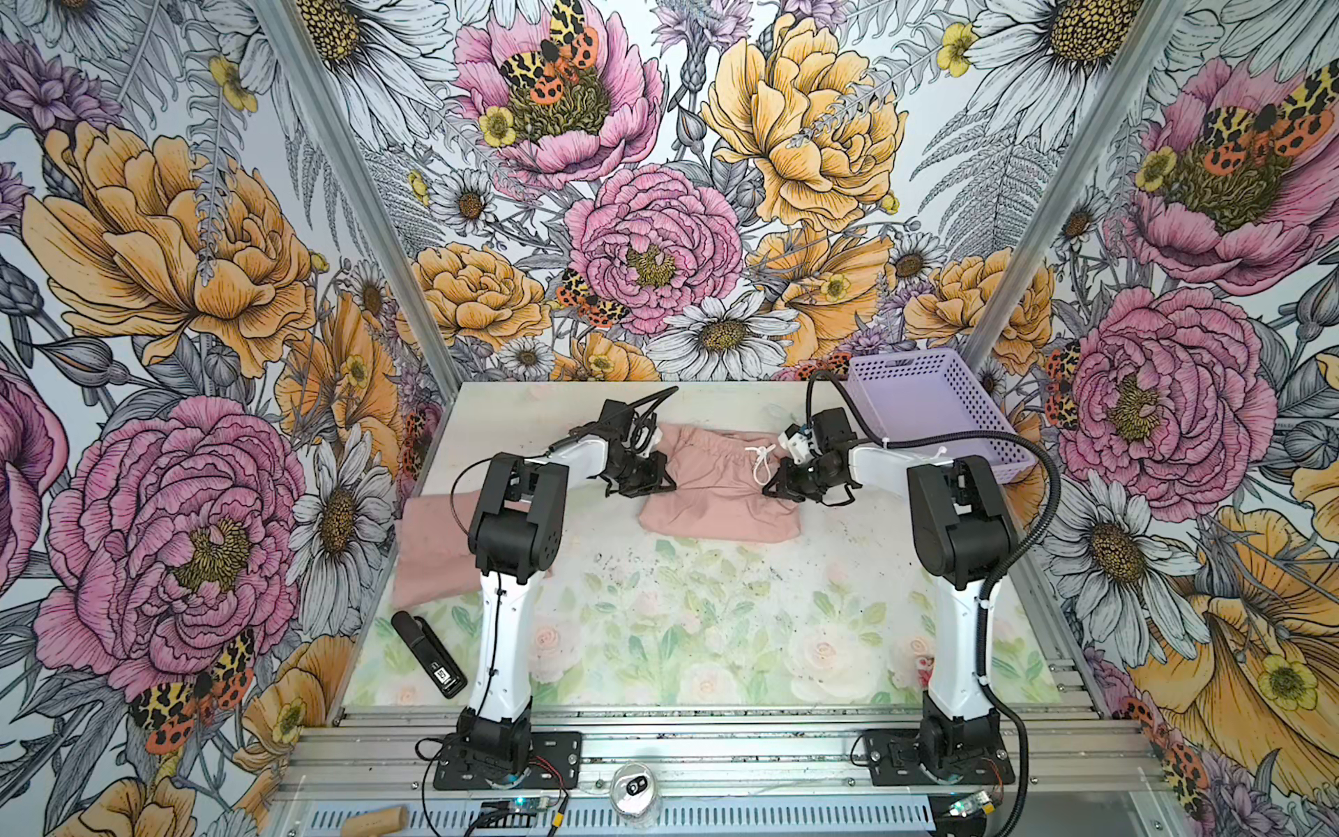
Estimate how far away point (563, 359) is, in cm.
122.3
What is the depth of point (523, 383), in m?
1.262
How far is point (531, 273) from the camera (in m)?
1.049
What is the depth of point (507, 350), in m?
1.203
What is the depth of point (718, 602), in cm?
90.9
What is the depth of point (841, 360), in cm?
123.8
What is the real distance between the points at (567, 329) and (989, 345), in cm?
92.2
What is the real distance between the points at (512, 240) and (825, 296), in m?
0.631
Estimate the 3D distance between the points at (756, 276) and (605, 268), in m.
0.300
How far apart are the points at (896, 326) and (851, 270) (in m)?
0.199
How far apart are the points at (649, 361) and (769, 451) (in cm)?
36.7
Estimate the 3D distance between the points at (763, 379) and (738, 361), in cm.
8.9
